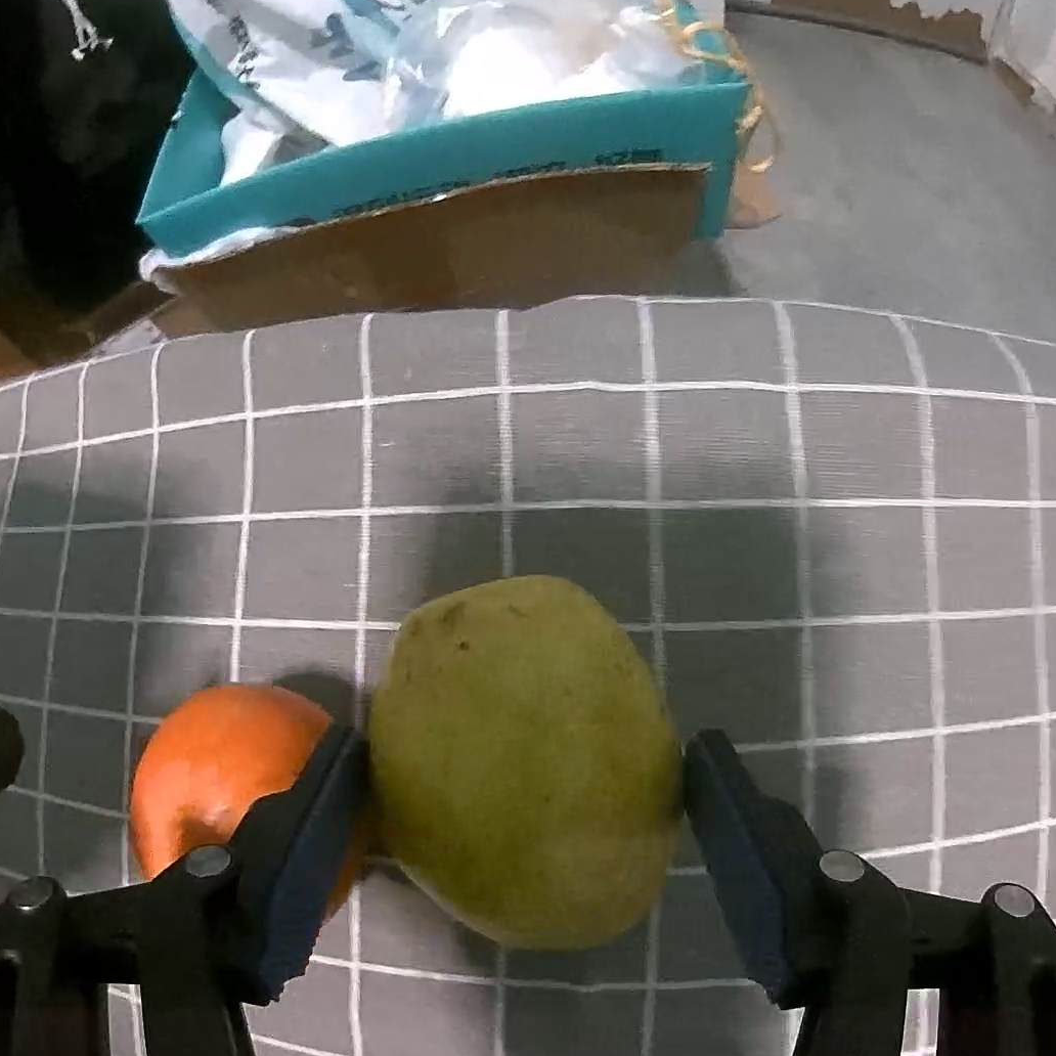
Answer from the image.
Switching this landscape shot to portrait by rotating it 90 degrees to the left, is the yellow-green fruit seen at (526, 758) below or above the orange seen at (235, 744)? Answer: above
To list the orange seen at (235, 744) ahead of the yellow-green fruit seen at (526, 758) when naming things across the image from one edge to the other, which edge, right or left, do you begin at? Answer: left
